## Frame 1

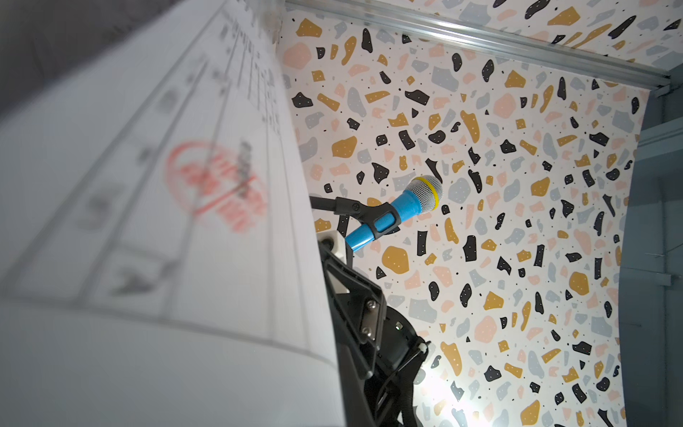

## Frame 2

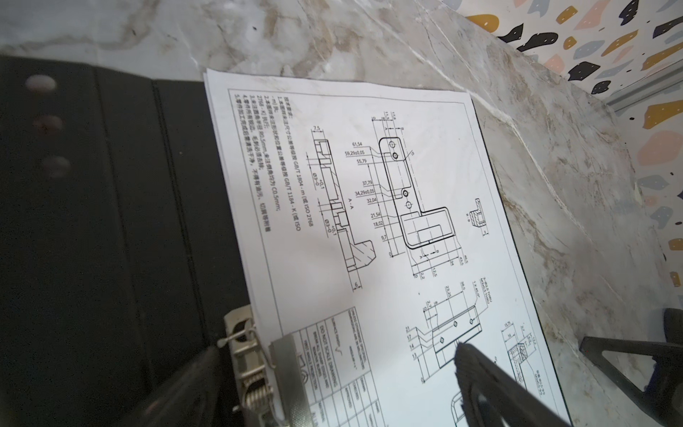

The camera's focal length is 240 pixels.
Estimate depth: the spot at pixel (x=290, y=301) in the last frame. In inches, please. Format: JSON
{"answer_in": 4}
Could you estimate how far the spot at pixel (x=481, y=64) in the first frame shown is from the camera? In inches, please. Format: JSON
{"answer_in": 23}
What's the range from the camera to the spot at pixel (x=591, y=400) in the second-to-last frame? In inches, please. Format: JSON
{"answer_in": 23}
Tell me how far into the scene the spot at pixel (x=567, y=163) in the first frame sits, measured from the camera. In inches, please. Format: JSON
{"answer_in": 25}
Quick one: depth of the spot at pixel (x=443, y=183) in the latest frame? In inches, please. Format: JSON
{"answer_in": 7}
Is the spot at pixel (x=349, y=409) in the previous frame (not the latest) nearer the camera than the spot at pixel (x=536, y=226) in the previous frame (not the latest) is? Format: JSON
{"answer": true}
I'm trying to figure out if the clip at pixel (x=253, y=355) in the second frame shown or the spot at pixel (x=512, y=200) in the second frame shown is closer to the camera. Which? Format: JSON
{"answer": "clip at pixel (x=253, y=355) in the second frame shown"}
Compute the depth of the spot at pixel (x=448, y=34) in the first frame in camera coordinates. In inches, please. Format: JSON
{"answer_in": 22}
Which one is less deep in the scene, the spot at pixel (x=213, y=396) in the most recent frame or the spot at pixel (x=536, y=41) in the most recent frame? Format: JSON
{"answer": "spot at pixel (x=213, y=396) in the most recent frame"}
